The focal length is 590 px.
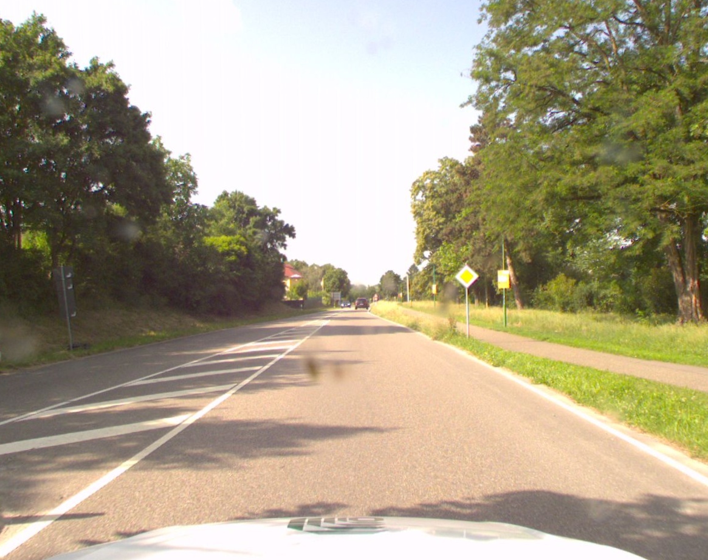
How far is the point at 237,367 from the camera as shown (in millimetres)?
13521

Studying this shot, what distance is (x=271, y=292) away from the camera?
69897 millimetres

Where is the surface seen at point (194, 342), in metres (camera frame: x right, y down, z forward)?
(-6.53, 2.50, 23.37)

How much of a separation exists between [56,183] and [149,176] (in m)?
3.69

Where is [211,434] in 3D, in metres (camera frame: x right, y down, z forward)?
(-1.68, 1.78, 6.76)

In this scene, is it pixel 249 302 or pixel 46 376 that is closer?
pixel 46 376

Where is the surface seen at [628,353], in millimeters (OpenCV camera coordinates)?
(7059, 1906, 15649)

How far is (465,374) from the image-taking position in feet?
39.3

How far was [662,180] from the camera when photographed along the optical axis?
68.2 ft

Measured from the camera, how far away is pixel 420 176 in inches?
2950

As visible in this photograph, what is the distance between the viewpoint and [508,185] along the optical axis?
949 inches

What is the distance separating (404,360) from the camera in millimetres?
14784

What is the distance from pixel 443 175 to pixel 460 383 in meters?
65.3

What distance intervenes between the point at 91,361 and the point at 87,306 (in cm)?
1342

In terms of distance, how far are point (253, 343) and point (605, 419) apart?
49.8 ft

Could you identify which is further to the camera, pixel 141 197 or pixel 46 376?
pixel 141 197

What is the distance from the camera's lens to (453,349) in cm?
1816

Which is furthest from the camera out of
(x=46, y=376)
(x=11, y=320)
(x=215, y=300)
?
(x=215, y=300)

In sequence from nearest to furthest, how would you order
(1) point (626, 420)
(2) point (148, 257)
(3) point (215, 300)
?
(1) point (626, 420) < (2) point (148, 257) < (3) point (215, 300)

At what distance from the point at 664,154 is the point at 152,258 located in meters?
30.2

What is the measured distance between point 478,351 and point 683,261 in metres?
13.7

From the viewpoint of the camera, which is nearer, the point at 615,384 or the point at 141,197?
the point at 615,384

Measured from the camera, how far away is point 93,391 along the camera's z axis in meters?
10.4
